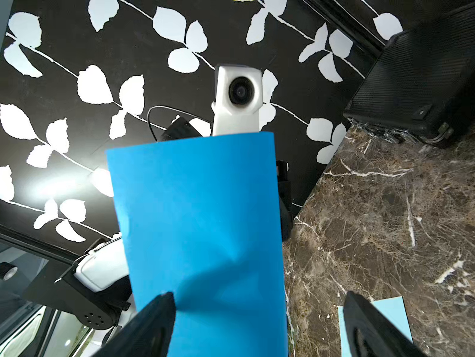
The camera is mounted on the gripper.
### The gripper tips — how far from the black case seen at <440, 69>, in cm? Number only.
43.7

### lateral/vertical alignment correction for the light blue paper seen at <392, 308>
Answer in cm. Number only. Use signs: + is right and down.
[19.7, 19.2]

### how far do I still have to push forward to be even with the light blue paper seen at <392, 308>
Answer in cm. Number only.
12.9

